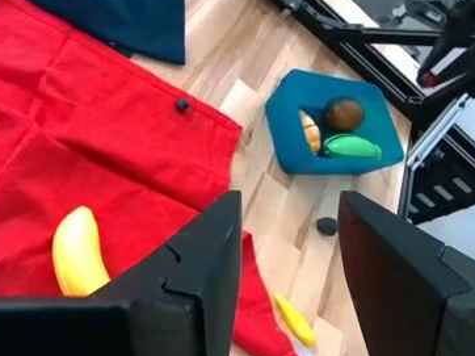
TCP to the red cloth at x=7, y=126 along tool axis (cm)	25.7
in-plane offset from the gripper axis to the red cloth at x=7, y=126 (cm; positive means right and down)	-23.3, 6.2
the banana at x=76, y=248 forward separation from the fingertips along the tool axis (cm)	19.8
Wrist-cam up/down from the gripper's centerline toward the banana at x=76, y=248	down
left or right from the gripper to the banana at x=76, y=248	left
